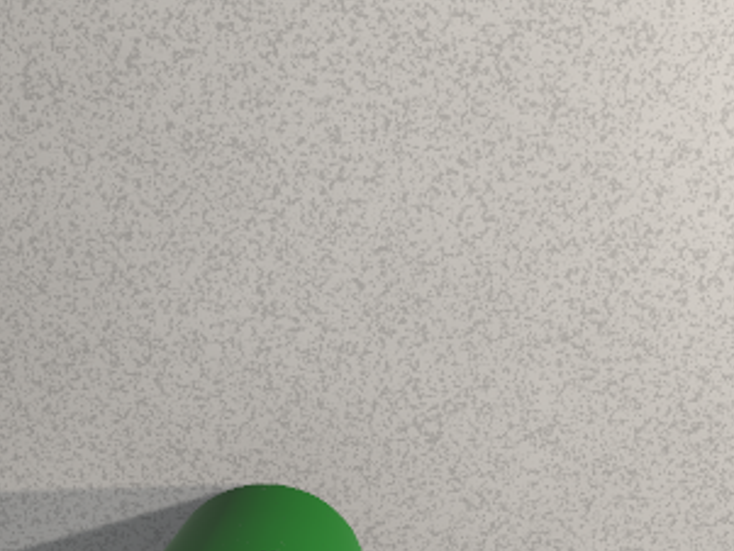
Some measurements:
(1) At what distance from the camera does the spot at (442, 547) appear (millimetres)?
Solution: 280
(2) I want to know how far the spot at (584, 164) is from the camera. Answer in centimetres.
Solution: 25.5
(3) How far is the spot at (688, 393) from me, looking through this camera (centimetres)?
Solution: 26.9
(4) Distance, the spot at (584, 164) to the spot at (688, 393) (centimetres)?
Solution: 7.8
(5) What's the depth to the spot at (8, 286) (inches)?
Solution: 10.3
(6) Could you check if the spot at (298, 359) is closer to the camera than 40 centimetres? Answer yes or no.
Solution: Yes.
